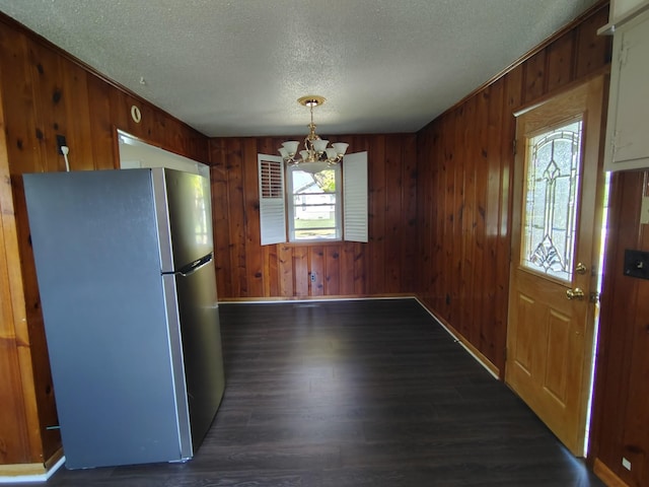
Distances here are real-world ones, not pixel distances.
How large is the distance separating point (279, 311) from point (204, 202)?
98.5 inches

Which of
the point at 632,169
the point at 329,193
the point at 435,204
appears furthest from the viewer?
the point at 329,193

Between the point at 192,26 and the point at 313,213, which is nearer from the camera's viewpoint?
the point at 192,26

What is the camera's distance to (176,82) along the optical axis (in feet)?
8.02

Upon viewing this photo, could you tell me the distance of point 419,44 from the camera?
1.91 metres

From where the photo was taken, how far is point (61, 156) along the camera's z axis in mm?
1925

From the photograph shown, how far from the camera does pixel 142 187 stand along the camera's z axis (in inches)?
62.7

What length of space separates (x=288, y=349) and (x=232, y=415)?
101 cm

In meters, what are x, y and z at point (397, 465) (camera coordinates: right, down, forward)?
(0.41, 1.25, 1.76)

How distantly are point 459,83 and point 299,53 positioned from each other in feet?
4.74

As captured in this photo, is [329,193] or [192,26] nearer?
[192,26]

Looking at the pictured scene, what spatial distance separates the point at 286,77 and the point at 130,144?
1.53 m

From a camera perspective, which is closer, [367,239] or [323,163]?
[323,163]

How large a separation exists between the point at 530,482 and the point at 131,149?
3757 mm

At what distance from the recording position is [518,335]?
7.57ft

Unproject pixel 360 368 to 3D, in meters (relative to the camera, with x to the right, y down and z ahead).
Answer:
(0.32, 1.11, 2.77)

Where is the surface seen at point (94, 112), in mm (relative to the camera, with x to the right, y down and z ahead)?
(-1644, -940, 2230)

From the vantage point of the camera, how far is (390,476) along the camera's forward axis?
1.69m

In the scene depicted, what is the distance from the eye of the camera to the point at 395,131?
443cm

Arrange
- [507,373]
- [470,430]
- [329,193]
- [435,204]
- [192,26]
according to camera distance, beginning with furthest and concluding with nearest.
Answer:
[329,193] → [435,204] → [507,373] → [470,430] → [192,26]

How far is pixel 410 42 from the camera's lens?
6.17 feet

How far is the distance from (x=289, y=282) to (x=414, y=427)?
3019 mm

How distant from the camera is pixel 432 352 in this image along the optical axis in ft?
10.0
